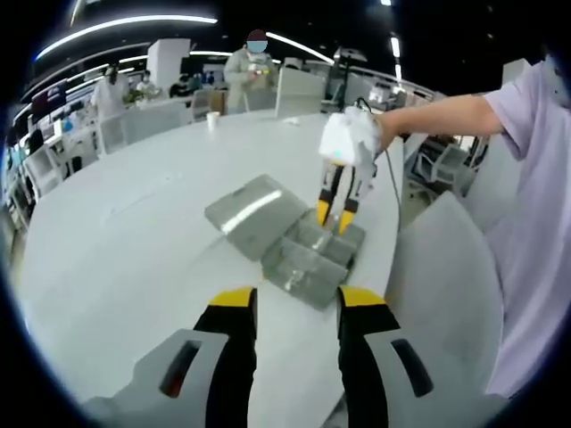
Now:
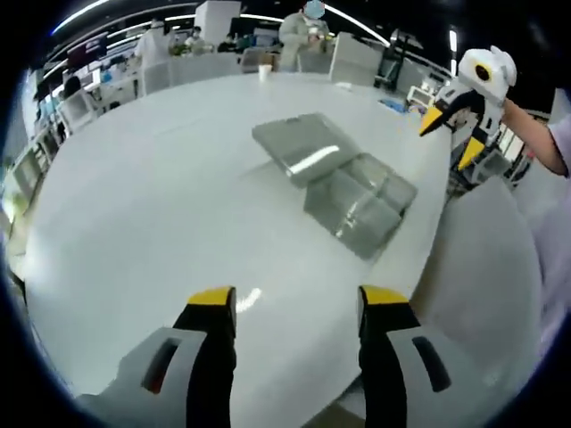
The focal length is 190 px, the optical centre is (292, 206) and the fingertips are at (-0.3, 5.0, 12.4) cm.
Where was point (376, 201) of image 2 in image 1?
[323, 263]
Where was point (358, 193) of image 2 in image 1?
[306, 257]
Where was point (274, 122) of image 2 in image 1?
[223, 198]
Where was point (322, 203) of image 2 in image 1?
[277, 270]
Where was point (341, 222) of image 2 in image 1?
[297, 283]
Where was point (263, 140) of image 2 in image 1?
[215, 220]
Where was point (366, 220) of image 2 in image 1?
[317, 279]
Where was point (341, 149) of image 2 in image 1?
[286, 212]
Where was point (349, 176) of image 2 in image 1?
[295, 243]
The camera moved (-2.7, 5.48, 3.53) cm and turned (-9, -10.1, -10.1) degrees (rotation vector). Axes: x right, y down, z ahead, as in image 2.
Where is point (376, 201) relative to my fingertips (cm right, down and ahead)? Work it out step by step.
In image 1: (323, 263)
Lens distortion: small
With the camera's turn undone = (323, 263) rotated by (9, 10.1, 10.1) degrees = (349, 241)
Shift in y = 241 - 201 = 40 px
Pixels from centre = 241 - 206 = 35 px
Depth = (focal length * move down - pixels from centre * move ahead) / shift = (190 * 5.48 - 35 * 3.53) / 40 = (1041.2 - 123.55) / 40 = 917.65 / 40 = 22.9 cm
Right of the camera ≈ 10.9 cm
Down from the camera ≈ -0.6 cm
From the fingertips = (right, down, depth) - fingertips = (10.9, -0.6, 22.9) - (-0.3, 5.0, 12.4) = (11.2, -5.6, 10.5) cm
Would the fingertips close on that exact spot? no
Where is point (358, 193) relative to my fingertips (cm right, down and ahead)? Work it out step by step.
In image 1: (306, 257)
Lens distortion: small
With the camera's turn undone = (306, 257) rotated by (9, 10.1, 10.1) degrees = (333, 232)
Shift in y = 232 - 193 = 39 px
Pixels from centre = 232 - 206 = 26 px
Depth = (focal length * move down - pixels from centre * move ahead) / shift = (190 * 5.48 - 26 * 3.53) / 39 = (1041.2 - 91.78) / 39 = 949.42 / 39 = 24.3 cm
Right of the camera ≈ 8.7 cm
Down from the camera ≈ -1.7 cm
From the fingertips = (right, down, depth) - fingertips = (8.7, -1.7, 24.3) - (-0.3, 5.0, 12.4) = (9.0, -6.7, 11.9) cm
Would the fingertips close on that exact spot? no
